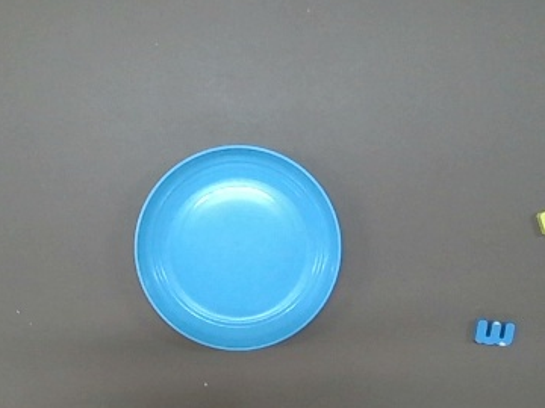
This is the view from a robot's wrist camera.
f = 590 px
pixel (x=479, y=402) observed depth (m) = 0.600
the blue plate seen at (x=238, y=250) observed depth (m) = 0.579
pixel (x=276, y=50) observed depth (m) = 0.585
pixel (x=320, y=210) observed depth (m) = 0.572
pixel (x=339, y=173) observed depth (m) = 0.591
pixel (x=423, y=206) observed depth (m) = 0.595
